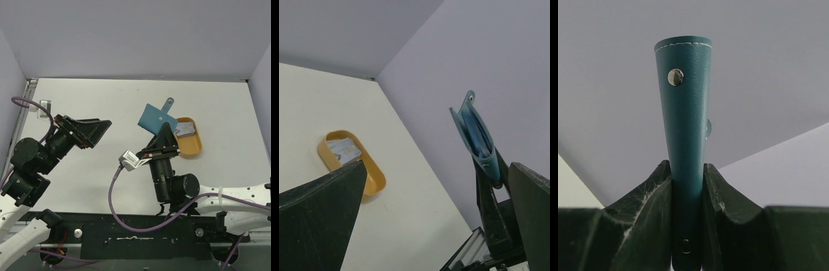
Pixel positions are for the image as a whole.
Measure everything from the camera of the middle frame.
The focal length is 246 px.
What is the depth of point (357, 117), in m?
0.78
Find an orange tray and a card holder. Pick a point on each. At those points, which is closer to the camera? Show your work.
Orange tray: pixel (373, 182), depth ≈ 64.3 cm
Card holder: pixel (478, 135), depth ≈ 24.4 cm
Comparison: 24.4 < 64.3
Closer: card holder
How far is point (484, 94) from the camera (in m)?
0.85
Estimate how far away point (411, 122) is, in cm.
97.7
